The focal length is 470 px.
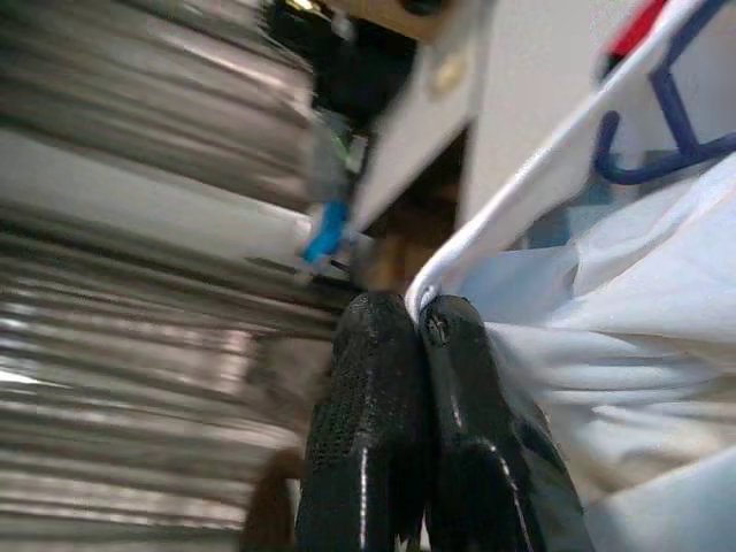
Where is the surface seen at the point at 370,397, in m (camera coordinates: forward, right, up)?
(0.063, 0.000, -0.017)

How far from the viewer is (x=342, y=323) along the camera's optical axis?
8.4cm

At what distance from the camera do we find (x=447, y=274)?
9.5 cm

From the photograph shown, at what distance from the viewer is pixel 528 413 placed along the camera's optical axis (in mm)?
64

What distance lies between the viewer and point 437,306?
8.5 cm

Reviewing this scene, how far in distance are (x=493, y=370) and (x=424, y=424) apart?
0.044 ft

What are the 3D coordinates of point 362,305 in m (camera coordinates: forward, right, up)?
(0.084, -0.002, -0.006)

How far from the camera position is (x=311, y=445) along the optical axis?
6.2 cm

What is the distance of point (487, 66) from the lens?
2.738ft

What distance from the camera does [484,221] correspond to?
0.096 meters

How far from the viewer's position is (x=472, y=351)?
72 mm

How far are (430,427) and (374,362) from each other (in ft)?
0.040

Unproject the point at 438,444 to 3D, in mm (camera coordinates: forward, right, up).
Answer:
(63, 9, -23)

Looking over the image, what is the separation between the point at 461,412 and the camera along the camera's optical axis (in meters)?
0.063
